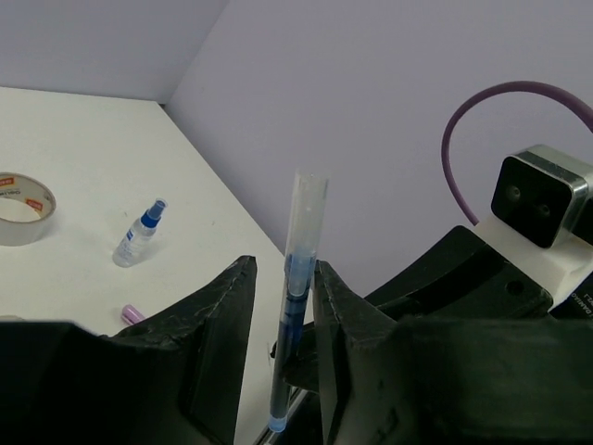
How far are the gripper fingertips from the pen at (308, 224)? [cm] 4.1 cm
